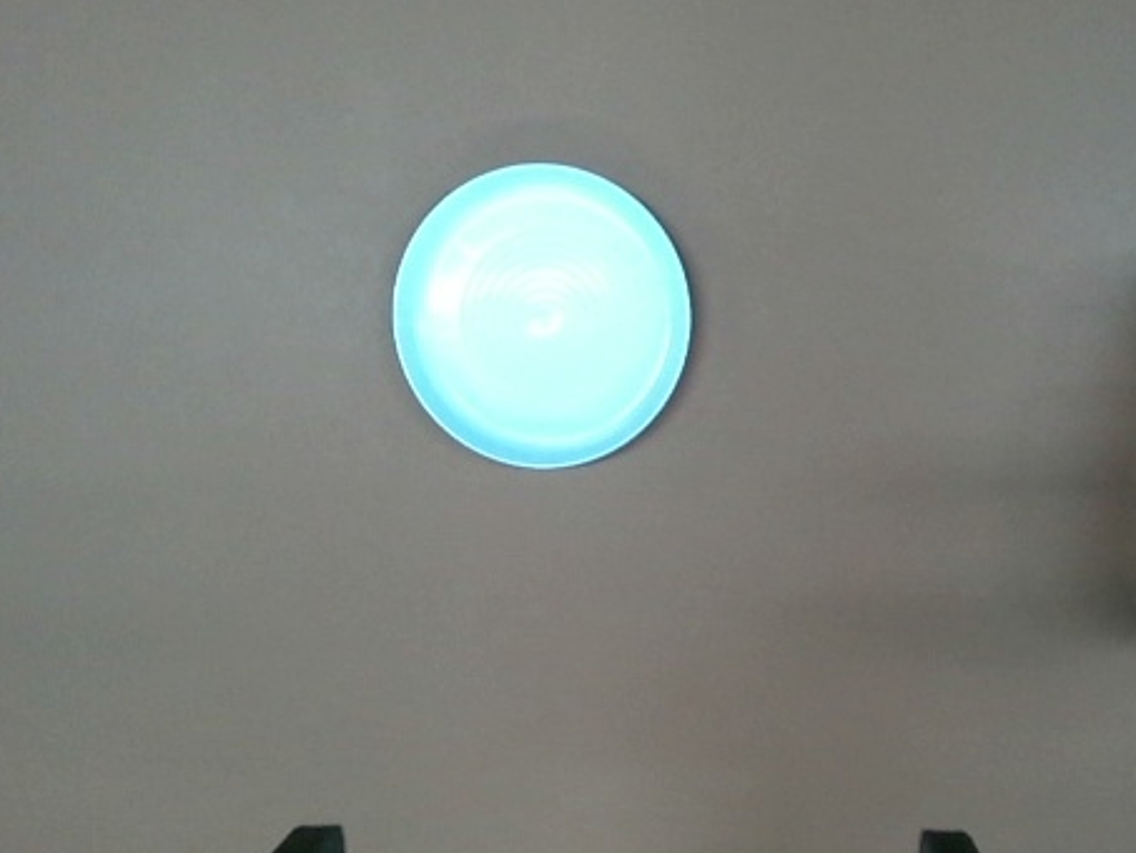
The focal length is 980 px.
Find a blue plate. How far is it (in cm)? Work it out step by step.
Position in the image: (542, 294)
Edge pixels: (542, 164), (542, 467)
Size in the image = 467 - 164 = 303 px
Actual size ≈ 18.7 cm
Depth = focal length · actual size / size in the image = 980 · 18.7 / 303 = 60.5 cm
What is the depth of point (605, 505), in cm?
64.0
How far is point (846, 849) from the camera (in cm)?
67.7
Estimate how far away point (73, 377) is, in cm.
63.4
